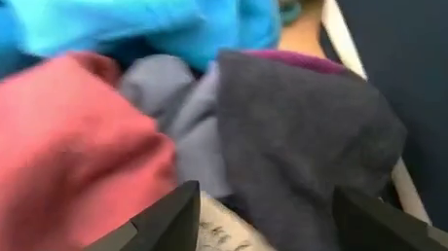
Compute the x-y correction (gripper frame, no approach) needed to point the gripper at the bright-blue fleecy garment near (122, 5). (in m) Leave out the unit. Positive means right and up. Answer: (-0.055, 0.062)
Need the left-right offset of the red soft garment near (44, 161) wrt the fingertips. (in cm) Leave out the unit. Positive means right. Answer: -6.2
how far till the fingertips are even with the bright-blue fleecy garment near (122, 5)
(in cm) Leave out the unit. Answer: 3.3
